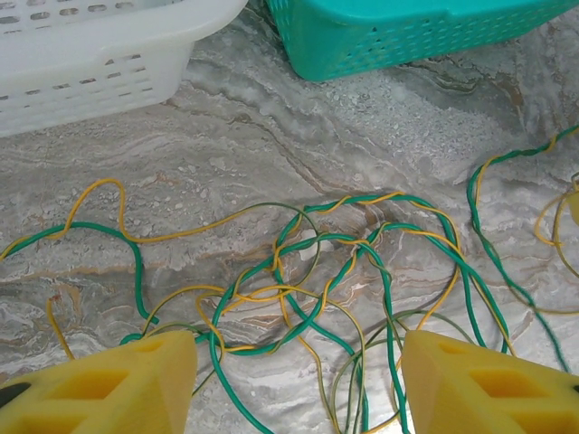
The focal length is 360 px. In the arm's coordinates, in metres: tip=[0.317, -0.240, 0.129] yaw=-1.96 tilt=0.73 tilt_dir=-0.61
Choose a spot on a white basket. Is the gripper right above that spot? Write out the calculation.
White basket: pixel (67, 63)
Where the gripper would land: (260, 331)
Offset right in the image ~ -0.071 m
Offset up in the image ~ 0.082 m
Image right, in the arm's axes = (cos(yaw), sin(yaw)) = (cos(-1.96), sin(-1.96)) = (-0.379, -0.925)
Image up, in the arm's axes = (-sin(yaw), cos(yaw)) = (0.925, -0.379)
Move = offset right * image right + offset up * image up = -0.071 * (-0.379, -0.925) + 0.082 * (0.925, -0.379) = (0.103, 0.035) m
Target = tip + move = (0.317, -0.240) + (0.103, 0.035) = (0.420, -0.205) m
Length of the move = sqrt(0.103**2 + 0.035**2) = 0.109 m
Lined up (within 0.02 m)? 0.109 >= 0.02, so no
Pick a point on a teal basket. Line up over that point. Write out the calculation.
Teal basket: pixel (335, 38)
Where the gripper would land: (260, 331)
Offset right in the image ~ 0.024 m
Offset up in the image ~ 0.134 m
Image right, in the arm's axes = (cos(yaw), sin(yaw)) = (cos(-1.96), sin(-1.96)) = (-0.379, -0.925)
Image up, in the arm's axes = (-sin(yaw), cos(yaw)) = (0.925, -0.379)
Move = offset right * image right + offset up * image up = 0.024 * (-0.379, -0.925) + 0.134 * (0.925, -0.379) = (0.115, -0.073) m
Target = tip + move = (0.317, -0.240) + (0.115, -0.073) = (0.432, -0.313) m
Length of the move = sqrt(0.115**2 + (-0.073)**2) = 0.136 m
Lined up to begin with (within 0.02 m)? 0.136 >= 0.02, so no
